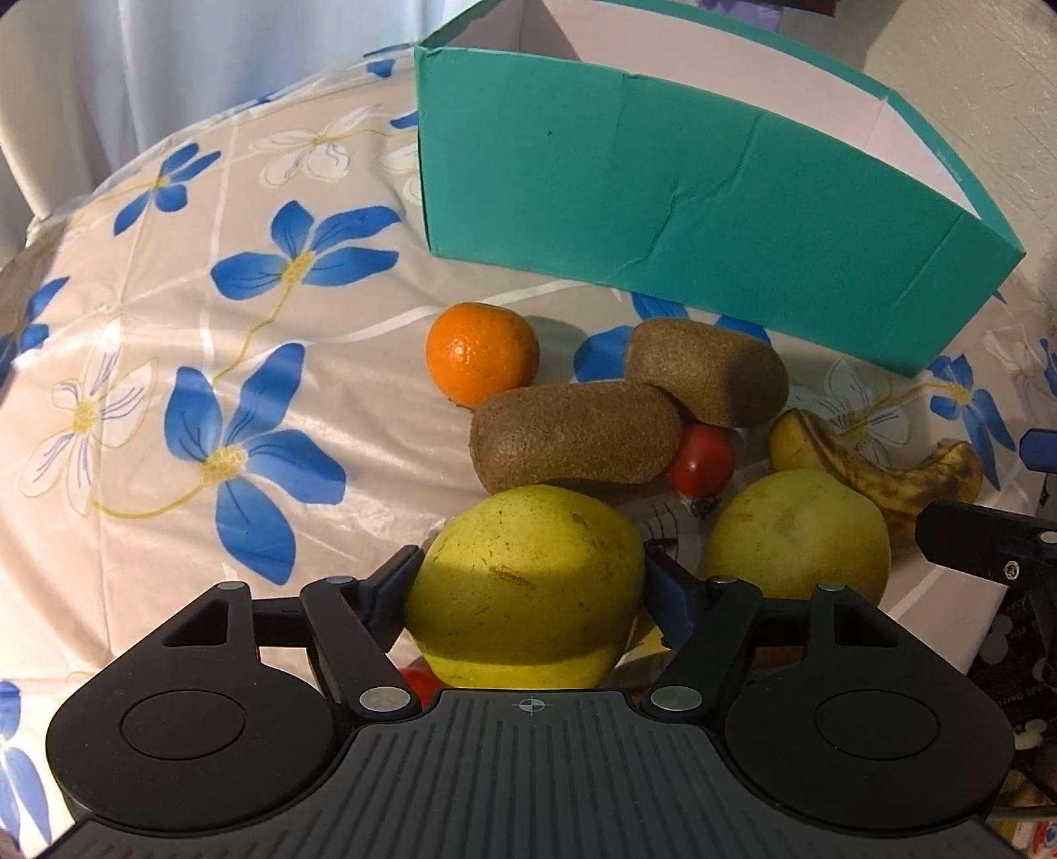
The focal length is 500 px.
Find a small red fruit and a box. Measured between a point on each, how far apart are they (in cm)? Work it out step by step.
Small red fruit: pixel (702, 463), depth ≈ 16.9 cm
Box: pixel (655, 147), depth ≈ 15.6 cm
Difference across the image ≈ 11.7 cm
Depth difference = 16.9 - 15.6 = 1.3 cm
Distance = √(difference across the image² + depth difference²) = √(11.7² + 1.3²) = 11.8 cm
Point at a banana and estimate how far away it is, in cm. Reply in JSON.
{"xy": [801, 439], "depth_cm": 16.7}
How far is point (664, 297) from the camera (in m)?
0.225
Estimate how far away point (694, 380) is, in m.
0.167
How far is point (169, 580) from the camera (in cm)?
14.9
